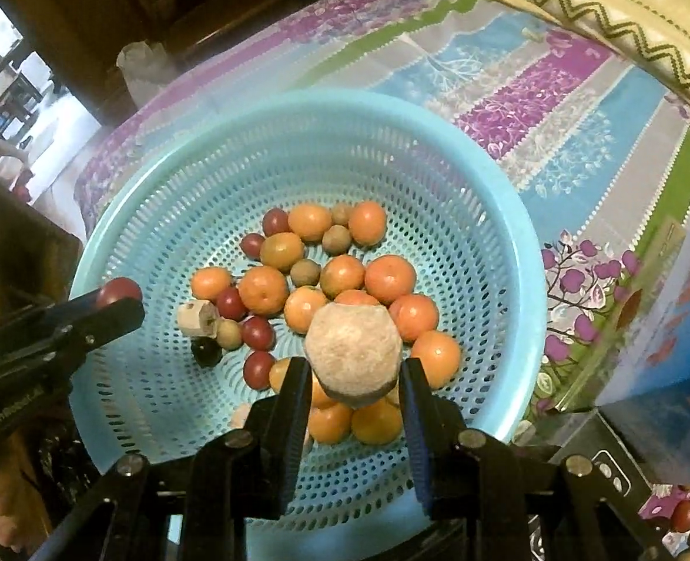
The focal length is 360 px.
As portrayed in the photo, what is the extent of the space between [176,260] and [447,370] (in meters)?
0.272

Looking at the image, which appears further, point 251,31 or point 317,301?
point 251,31

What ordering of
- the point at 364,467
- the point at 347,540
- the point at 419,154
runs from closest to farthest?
the point at 347,540
the point at 364,467
the point at 419,154

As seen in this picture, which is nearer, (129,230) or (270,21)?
(129,230)

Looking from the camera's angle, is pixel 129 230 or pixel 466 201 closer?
pixel 466 201

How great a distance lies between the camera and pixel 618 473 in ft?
0.439

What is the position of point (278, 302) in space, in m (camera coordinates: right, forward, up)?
(-0.056, 0.302, -0.019)

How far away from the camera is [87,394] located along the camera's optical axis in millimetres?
211

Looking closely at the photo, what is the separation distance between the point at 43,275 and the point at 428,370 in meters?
1.505

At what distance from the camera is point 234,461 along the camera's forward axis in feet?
0.229

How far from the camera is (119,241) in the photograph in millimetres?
279

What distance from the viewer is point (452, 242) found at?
0.272 meters

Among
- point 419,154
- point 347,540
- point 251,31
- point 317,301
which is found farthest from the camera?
point 251,31

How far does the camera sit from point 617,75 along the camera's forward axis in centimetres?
36.9

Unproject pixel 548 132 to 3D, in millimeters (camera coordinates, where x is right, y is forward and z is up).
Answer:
(238, 351, 175)

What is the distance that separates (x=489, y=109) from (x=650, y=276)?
0.890 feet

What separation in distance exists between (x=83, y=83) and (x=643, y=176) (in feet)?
5.514

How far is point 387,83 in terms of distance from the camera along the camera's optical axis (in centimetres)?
42.1

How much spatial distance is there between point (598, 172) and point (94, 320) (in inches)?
18.23

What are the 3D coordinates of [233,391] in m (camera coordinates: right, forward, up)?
(-0.100, 0.301, -0.099)

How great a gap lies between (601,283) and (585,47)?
0.445m

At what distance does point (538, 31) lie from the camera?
43.6 centimetres

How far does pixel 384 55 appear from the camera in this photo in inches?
17.53
